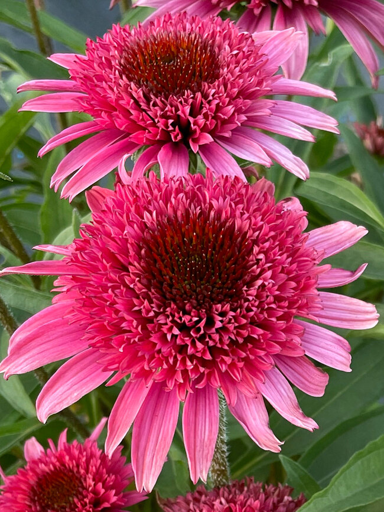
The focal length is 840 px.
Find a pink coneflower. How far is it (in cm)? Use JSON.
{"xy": [177, 101], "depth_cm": 21.0}
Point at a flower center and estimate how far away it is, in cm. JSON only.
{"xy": [171, 62], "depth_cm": 22.2}
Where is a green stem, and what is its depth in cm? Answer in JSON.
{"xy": [220, 450], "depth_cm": 20.3}
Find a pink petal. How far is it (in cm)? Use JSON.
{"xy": [153, 434], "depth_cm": 18.1}
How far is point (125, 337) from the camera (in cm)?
17.6
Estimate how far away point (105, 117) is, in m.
0.21
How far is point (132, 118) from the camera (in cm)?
20.7
